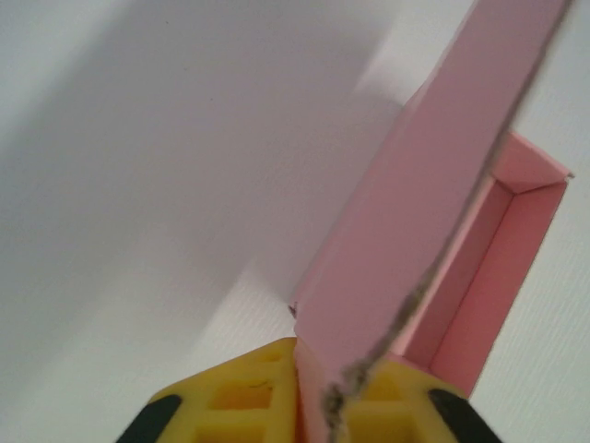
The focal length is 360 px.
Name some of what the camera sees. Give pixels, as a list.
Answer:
- upright pink wall [406, 221]

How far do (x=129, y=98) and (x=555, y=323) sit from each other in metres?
0.319

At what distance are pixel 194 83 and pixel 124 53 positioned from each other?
0.142 feet

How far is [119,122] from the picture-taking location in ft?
0.687

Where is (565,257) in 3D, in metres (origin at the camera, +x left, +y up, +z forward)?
(-0.198, -0.026, 0.259)

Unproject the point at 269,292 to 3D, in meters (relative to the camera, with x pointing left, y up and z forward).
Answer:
(0.013, -0.042, 0.217)

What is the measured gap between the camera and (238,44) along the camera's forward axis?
22.8 centimetres

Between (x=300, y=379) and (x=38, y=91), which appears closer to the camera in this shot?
(x=300, y=379)

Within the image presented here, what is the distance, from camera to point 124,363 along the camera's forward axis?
0.197 metres

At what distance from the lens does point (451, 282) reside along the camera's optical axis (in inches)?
8.96

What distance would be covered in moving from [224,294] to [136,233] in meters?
0.061

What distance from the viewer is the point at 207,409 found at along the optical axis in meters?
0.061

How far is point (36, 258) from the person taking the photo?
194 mm

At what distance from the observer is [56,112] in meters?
0.203

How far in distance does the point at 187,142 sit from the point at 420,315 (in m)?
0.177

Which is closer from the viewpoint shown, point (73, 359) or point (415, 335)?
point (73, 359)

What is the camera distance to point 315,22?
240 millimetres

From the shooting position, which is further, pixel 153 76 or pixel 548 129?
pixel 548 129
